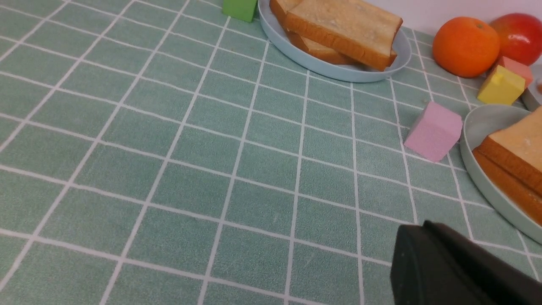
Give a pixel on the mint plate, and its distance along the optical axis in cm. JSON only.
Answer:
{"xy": [478, 126], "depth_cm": 39.4}

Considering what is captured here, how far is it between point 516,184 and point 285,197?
0.692 feet

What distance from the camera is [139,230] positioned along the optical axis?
0.226 metres

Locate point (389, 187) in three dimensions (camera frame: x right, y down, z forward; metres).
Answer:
(0.094, 0.024, 0.309)

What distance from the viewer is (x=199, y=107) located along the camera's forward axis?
1.022ft

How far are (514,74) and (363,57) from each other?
199mm

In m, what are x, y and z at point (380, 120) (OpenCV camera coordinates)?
(0.104, -0.036, 0.371)

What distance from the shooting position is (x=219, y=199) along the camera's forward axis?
25.6 centimetres

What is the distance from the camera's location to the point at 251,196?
265 millimetres

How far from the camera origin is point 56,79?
0.953 ft

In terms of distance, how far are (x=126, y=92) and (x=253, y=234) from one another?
0.505 feet

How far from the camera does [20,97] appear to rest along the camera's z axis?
10.61 inches

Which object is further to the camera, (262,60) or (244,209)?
(262,60)

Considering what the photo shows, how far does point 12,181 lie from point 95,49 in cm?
14.7

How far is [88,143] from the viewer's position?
0.259 metres

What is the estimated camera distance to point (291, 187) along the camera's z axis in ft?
0.920

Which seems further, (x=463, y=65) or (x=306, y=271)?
(x=463, y=65)

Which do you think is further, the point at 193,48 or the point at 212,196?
the point at 193,48
